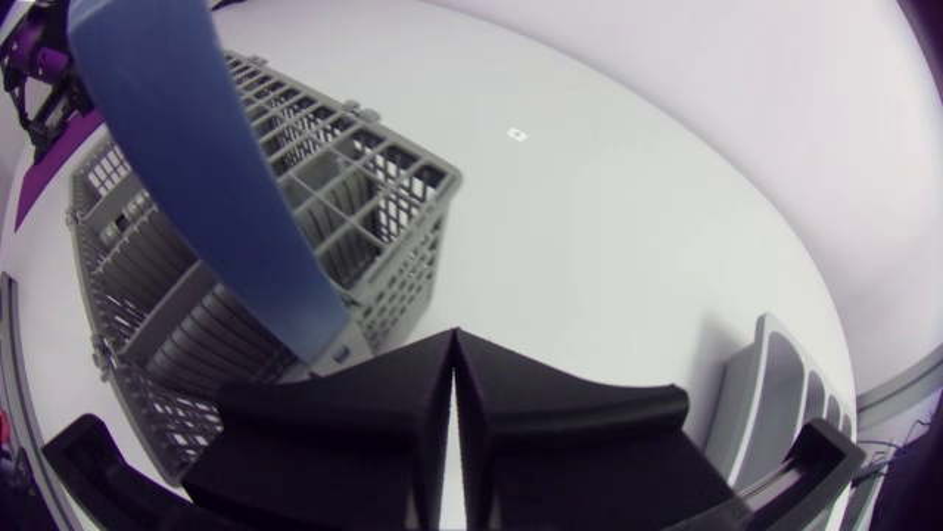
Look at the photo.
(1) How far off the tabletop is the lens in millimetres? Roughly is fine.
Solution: 208 mm
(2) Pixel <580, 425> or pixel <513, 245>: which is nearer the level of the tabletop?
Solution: pixel <513, 245>
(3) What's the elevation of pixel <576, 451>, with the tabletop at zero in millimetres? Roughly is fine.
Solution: 163 mm
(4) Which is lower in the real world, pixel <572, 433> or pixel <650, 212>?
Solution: pixel <650, 212>
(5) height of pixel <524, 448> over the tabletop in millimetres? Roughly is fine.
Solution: 163 mm
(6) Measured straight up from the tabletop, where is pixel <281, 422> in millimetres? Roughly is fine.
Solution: 162 mm
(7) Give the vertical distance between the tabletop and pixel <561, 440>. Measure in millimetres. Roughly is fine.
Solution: 164 mm
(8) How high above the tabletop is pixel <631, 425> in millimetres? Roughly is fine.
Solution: 166 mm
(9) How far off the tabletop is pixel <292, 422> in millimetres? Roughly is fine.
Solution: 162 mm
